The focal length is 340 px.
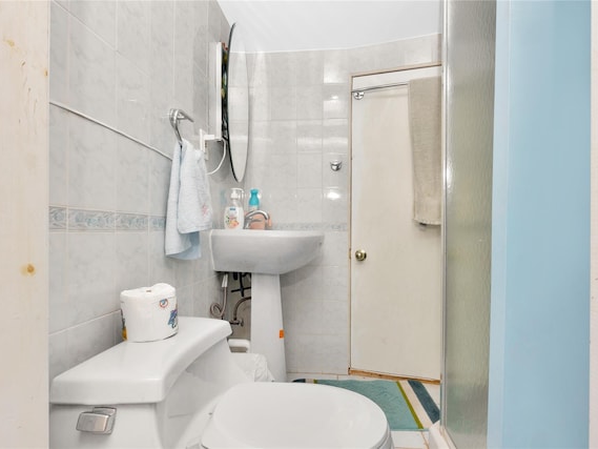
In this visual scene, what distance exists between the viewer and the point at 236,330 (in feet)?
6.57

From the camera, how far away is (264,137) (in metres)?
2.06

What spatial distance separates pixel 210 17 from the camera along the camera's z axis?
5.27 feet

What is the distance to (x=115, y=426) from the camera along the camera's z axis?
662mm

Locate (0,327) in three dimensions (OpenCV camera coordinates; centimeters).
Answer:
(-37, 13, 42)

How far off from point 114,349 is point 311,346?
1.39 meters

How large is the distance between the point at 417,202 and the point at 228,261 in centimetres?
106

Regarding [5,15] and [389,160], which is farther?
[389,160]

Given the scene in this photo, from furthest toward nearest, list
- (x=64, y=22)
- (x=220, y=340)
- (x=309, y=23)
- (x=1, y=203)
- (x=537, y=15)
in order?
(x=309, y=23), (x=220, y=340), (x=64, y=22), (x=537, y=15), (x=1, y=203)

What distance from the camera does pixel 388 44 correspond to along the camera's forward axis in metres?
1.96

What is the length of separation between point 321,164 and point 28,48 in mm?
1639

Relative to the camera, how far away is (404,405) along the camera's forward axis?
1691 mm

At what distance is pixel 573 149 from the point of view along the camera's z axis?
599mm

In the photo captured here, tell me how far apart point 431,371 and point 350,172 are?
121 centimetres

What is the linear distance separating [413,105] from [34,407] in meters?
1.95

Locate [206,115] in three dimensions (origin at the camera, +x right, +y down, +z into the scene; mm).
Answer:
(-439, -519, 1606)

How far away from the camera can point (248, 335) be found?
2.03m

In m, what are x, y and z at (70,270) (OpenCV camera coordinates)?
(-0.52, 0.11, 0.77)

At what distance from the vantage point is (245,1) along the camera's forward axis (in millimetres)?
1687

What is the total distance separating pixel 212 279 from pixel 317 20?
1.45 m

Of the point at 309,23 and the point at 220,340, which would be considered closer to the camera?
the point at 220,340

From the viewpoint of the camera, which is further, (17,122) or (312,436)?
(312,436)

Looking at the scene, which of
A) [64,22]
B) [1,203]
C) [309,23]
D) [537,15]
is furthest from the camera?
[309,23]
